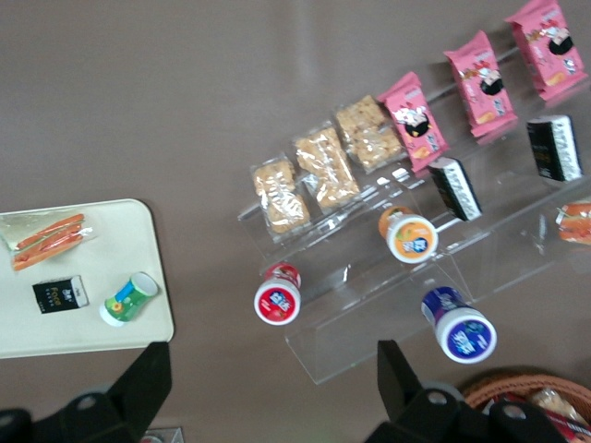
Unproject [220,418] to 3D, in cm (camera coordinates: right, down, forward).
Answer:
(-14.9, 36.9, 66.3)

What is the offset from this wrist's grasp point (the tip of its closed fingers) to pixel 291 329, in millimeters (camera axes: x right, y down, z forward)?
(-5, 132, 462)

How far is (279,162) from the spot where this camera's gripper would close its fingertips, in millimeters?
401

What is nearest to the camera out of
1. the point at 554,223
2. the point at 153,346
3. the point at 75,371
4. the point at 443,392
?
the point at 443,392

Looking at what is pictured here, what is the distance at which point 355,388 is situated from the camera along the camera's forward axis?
2.074 feet

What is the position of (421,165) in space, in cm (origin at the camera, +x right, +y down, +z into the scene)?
(17.1, -7.9, 49.8)

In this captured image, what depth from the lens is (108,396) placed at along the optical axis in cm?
10.0

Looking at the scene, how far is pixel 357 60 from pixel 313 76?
0.07 meters

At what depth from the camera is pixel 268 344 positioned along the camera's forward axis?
2.057 ft

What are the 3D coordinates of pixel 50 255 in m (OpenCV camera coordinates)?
(-0.391, 0.052, 0.553)

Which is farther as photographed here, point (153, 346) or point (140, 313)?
point (140, 313)

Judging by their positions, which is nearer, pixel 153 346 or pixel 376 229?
pixel 153 346

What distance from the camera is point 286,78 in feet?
1.76

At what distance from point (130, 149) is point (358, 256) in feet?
1.34

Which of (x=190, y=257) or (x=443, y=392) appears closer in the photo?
(x=443, y=392)

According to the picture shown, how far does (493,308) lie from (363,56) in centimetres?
45.7

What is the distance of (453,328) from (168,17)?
1.876 ft

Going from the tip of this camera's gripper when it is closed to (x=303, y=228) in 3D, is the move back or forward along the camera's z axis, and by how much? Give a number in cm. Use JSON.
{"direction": "forward", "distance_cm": 38.5}

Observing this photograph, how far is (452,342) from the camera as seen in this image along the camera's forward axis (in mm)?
359

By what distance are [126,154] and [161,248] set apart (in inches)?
6.50

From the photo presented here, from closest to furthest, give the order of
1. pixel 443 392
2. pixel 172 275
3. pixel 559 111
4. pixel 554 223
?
pixel 443 392 → pixel 554 223 → pixel 559 111 → pixel 172 275

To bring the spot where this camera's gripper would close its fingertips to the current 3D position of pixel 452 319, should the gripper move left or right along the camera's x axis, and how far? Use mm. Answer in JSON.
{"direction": "right", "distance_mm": 165}

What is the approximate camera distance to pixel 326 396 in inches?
25.16

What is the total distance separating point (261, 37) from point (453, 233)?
422mm

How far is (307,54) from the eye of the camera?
52.9 cm

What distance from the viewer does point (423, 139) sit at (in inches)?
18.91

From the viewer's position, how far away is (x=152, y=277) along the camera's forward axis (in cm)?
61.4
